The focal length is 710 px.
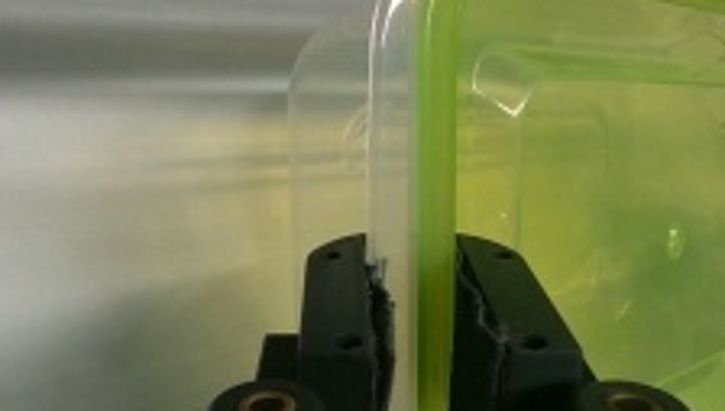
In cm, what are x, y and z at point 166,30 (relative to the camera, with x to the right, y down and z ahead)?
(-4.9, -4.3, 17.8)

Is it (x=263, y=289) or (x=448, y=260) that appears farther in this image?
(x=263, y=289)

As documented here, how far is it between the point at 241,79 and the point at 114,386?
0.088 metres

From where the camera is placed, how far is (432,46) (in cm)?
9.1

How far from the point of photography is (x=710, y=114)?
0.189 metres

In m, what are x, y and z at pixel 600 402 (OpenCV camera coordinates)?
(0.025, 0.020, 0.072)

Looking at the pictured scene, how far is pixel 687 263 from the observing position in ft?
0.633

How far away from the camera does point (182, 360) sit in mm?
133

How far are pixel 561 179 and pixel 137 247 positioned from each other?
103 millimetres

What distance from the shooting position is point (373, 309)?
0.093 meters

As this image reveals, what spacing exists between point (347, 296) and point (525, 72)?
9.8cm

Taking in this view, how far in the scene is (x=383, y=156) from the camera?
9.4 cm

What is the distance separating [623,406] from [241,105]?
0.128 meters

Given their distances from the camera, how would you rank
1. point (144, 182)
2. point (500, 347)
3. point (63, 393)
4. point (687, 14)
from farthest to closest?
point (687, 14) > point (144, 182) > point (63, 393) > point (500, 347)

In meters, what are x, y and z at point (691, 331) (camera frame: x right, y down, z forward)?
(0.092, 0.035, 0.196)

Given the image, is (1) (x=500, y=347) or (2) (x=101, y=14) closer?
(1) (x=500, y=347)

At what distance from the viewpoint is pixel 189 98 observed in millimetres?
170

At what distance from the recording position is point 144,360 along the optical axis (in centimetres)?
12.9

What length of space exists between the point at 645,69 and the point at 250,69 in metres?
0.100

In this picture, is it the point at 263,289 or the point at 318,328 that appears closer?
the point at 318,328

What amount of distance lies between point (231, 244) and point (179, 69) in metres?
0.048

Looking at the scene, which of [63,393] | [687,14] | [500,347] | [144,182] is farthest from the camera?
[687,14]

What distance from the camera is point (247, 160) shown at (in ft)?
0.554
